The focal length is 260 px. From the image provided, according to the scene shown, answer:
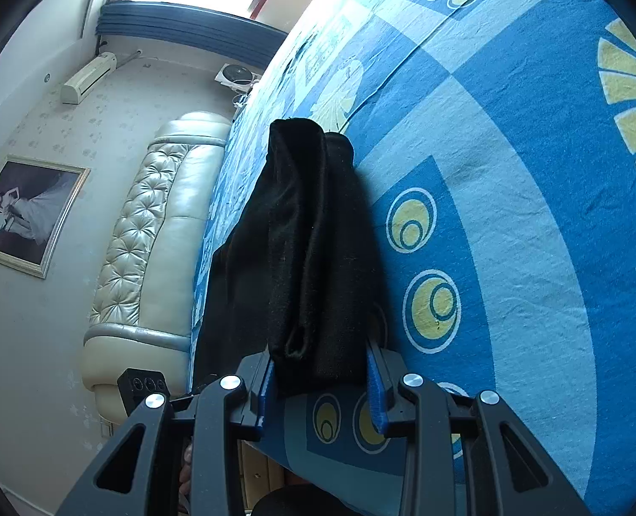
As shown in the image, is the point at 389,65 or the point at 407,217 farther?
the point at 389,65

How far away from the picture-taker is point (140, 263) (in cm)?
104.0

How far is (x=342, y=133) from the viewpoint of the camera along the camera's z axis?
22.1cm

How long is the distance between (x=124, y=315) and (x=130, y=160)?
1231 millimetres

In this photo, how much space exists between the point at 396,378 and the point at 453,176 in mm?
94

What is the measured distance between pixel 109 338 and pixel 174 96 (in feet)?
7.363

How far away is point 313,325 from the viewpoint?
0.360 ft

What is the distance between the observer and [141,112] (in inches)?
63.84

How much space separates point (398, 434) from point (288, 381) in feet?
0.202

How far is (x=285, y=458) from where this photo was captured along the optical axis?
18.4 cm

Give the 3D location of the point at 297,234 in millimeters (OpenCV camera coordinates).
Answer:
(-10, -11, 127)

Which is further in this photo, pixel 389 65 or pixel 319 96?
pixel 319 96

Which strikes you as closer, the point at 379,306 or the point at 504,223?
the point at 504,223

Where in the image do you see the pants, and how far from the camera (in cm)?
(316,246), 12.2 cm

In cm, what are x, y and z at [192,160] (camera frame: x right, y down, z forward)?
(-77.3, -60.7, 138.5)

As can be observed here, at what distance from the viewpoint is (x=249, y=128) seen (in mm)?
890

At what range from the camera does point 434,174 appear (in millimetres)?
118

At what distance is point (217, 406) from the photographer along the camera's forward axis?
0.064 meters
